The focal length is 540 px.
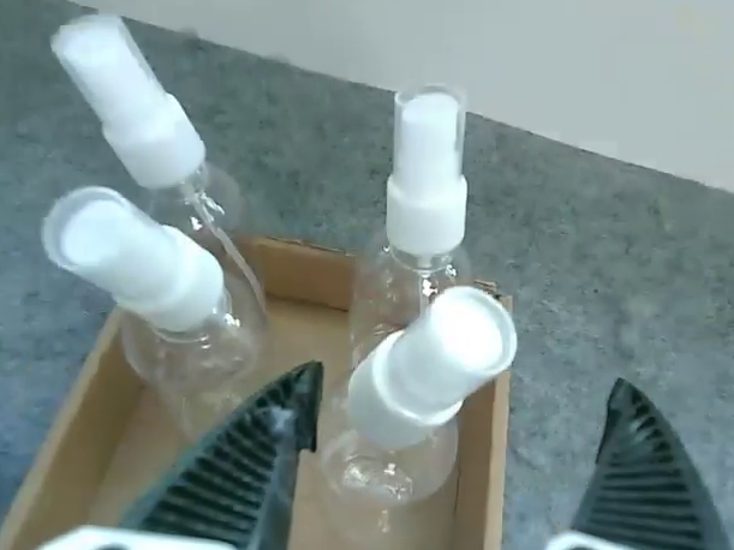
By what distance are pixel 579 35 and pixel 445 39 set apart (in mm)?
74

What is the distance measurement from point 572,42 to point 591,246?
0.111m

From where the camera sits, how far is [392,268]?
6.82 inches

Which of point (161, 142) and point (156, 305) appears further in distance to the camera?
point (161, 142)

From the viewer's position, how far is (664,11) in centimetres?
26.3

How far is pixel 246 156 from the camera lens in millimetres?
313

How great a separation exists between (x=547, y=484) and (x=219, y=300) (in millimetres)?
165

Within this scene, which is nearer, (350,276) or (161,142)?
(161,142)

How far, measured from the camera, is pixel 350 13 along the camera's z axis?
32.1 centimetres

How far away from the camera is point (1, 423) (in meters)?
0.225

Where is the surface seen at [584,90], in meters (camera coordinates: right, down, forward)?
(0.125, -0.106, 0.310)

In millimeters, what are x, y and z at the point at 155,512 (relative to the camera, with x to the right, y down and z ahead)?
(-31, 35, 80)

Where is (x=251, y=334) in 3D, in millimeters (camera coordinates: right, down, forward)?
(-35, 18, 165)

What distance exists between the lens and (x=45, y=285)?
25.9 centimetres

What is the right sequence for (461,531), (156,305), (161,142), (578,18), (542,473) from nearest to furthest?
(156,305), (161,142), (461,531), (542,473), (578,18)

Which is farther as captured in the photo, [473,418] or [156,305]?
[473,418]

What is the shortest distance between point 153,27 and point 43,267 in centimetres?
19.4

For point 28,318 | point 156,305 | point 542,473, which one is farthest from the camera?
point 28,318

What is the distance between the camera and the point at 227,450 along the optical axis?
0.093 metres

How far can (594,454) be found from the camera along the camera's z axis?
0.236 meters

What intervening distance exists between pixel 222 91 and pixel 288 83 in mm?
42

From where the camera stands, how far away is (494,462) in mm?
190

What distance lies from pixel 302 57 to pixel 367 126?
0.223 feet
